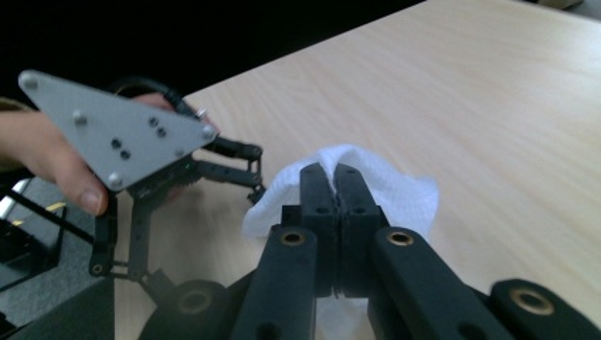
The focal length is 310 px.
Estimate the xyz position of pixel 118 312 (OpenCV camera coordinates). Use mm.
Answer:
(-141, 111, 237)

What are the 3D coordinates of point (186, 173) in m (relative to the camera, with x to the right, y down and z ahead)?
(-0.081, 0.003, 0.220)

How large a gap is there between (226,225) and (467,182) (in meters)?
0.210

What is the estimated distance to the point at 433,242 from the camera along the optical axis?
0.226 m

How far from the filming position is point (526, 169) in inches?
10.01

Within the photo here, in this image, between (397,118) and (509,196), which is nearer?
(509,196)

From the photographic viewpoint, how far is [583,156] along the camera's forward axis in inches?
9.92

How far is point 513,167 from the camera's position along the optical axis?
25.7 centimetres

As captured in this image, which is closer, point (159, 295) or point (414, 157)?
point (159, 295)

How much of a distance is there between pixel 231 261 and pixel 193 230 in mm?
54

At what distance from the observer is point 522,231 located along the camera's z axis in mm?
219

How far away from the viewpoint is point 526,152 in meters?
0.266

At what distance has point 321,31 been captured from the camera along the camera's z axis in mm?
631

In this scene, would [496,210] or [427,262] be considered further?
[496,210]

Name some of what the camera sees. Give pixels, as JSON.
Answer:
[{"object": "white wipe", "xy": [369, 186]}]

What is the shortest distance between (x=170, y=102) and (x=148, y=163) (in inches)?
2.57

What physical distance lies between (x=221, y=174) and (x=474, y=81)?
29.7 centimetres

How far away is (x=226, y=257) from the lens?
9.90 inches
